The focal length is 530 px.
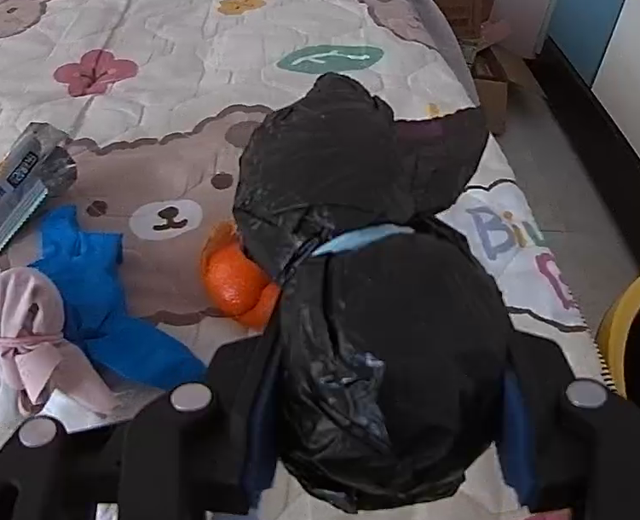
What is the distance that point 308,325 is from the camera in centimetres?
9.3

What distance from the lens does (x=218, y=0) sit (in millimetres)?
578

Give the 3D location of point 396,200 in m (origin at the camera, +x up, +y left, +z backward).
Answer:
(0.014, -0.018, -0.119)

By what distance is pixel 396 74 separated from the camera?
18.80 inches

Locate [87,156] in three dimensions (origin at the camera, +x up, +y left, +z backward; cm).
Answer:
(7.1, 17.7, -36.2)

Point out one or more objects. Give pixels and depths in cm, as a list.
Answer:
- blue glove (96,297): 25.4 cm
- tied black trash bag (377,312): 9.1 cm
- snack wrapper (25,177): 28.1 cm
- pink cloth wad (31,338): 21.5 cm
- orange peel (237,282): 27.2 cm

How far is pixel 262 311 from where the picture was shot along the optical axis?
0.267 meters

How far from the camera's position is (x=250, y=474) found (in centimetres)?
7.6

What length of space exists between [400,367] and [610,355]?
11.36 inches

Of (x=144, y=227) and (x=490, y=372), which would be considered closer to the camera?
(x=490, y=372)

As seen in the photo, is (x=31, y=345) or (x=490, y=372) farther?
(x=31, y=345)

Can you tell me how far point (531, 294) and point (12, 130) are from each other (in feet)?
1.370

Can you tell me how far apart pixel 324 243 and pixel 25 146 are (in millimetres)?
248

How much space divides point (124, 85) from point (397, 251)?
416 mm

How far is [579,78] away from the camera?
136.6 centimetres

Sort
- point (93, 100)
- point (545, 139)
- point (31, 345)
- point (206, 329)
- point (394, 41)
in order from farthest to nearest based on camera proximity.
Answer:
point (545, 139) > point (394, 41) > point (93, 100) > point (206, 329) > point (31, 345)

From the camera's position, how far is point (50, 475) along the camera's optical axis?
6.6 cm

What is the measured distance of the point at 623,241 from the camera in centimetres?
118.1
